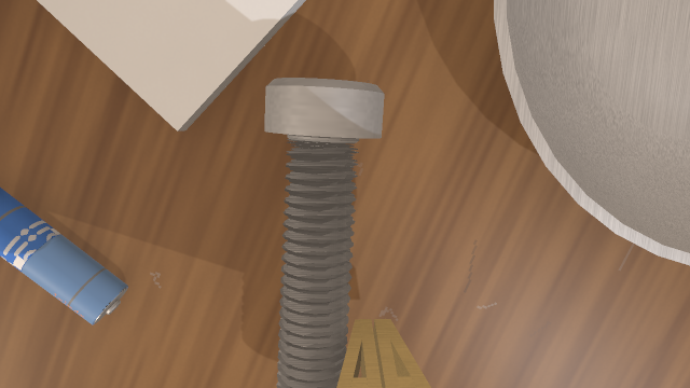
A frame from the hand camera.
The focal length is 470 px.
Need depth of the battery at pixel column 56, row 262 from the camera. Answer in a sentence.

Its depth is about 13.2 centimeters.

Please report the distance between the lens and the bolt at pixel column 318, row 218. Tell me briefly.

Approximately 11.9 centimeters.

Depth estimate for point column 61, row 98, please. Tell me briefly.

Maybe 13.8 centimeters.

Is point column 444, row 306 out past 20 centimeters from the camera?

No.

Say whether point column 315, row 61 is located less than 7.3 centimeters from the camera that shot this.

No.

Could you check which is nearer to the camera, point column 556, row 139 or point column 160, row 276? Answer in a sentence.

Point column 556, row 139 is closest.

